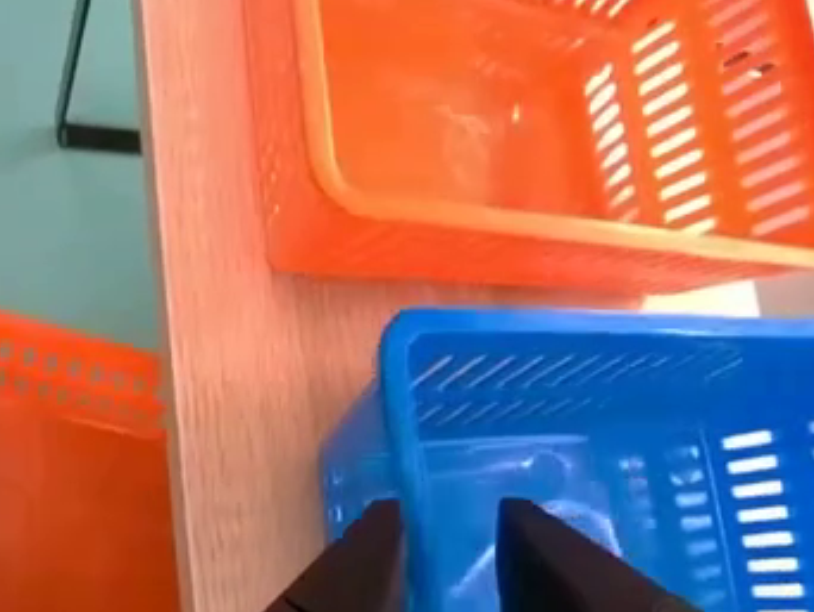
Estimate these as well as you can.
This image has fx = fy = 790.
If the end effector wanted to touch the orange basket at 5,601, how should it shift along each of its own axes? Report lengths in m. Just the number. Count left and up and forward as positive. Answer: (0.141, -0.094, 0.125)
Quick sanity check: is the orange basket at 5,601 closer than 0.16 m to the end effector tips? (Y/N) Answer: N.
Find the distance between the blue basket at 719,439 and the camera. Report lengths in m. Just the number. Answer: 0.212
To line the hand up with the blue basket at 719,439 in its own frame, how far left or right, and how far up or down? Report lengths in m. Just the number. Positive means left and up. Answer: (-0.077, -0.025)
